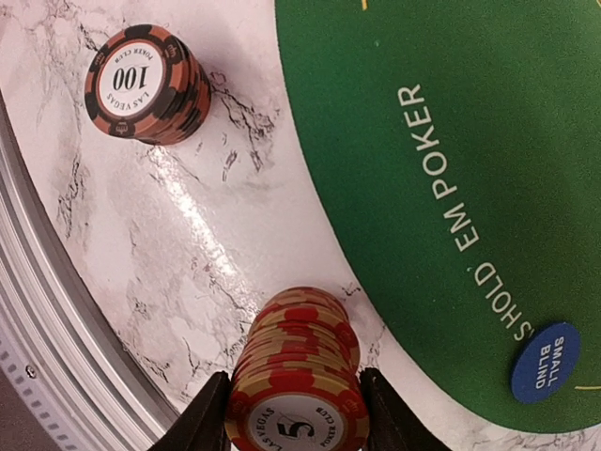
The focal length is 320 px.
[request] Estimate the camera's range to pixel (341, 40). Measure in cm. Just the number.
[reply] 11.6
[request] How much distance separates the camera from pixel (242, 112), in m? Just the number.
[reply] 0.124
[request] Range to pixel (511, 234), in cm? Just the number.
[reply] 12.0
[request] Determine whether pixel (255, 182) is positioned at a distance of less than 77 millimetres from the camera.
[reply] no
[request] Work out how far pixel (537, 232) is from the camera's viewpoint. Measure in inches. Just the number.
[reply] 4.7
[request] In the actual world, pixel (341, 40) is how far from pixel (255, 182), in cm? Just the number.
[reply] 6.8
